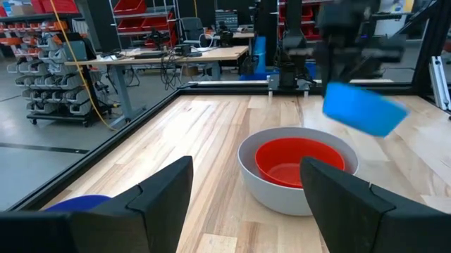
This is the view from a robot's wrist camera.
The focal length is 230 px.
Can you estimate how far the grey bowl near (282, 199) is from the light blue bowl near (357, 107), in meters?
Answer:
Approx. 0.150 m
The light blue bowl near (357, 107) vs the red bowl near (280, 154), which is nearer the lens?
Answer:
The light blue bowl
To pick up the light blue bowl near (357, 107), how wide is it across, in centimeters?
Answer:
Approx. 4.8 cm
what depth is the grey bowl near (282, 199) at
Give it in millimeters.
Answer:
Approx. 266 mm
